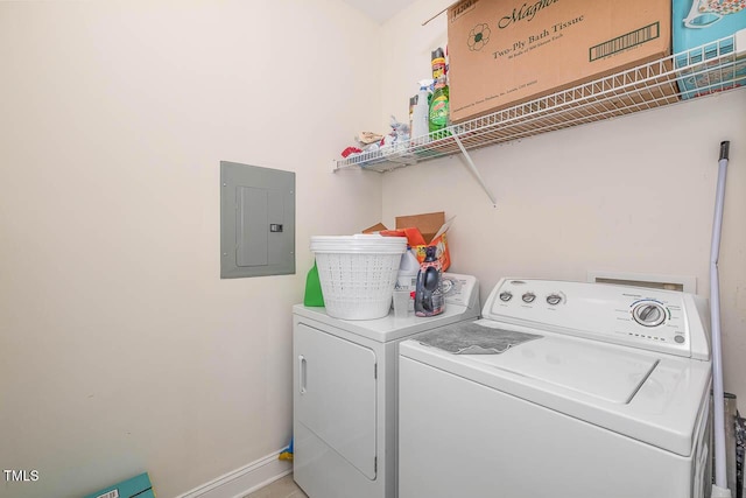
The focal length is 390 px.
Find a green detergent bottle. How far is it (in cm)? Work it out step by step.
Position in the image: (440, 110)
Endpoints: (438, 138), (441, 76)
Size in pixels = √((441 - 438)² + (138 - 76)²) = 62 px
Actual size ≈ 29.4 cm
Depth = focal length × actual size / size in pixels = 390 × 29.4 / 62 = 184.9 cm
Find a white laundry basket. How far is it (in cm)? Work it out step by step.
Position in the image: (358, 273)
Endpoints: (346, 318), (367, 235)
Size in pixels = √((367 - 346)² + (318 - 235)²) = 86 px
Actual size ≈ 37.4 cm
Depth = focal length × actual size / size in pixels = 390 × 37.4 / 86 = 169.6 cm
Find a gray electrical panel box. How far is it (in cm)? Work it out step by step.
Position in the image: (257, 221)
Endpoints: (254, 166), (259, 275)
Size in pixels = √((259 - 254)² + (275 - 166)²) = 109 px
Actual size ≈ 56.7 cm
Depth = focal length × actual size / size in pixels = 390 × 56.7 / 109 = 202.9 cm
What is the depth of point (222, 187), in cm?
191.4
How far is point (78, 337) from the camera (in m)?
1.58
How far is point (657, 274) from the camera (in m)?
1.52
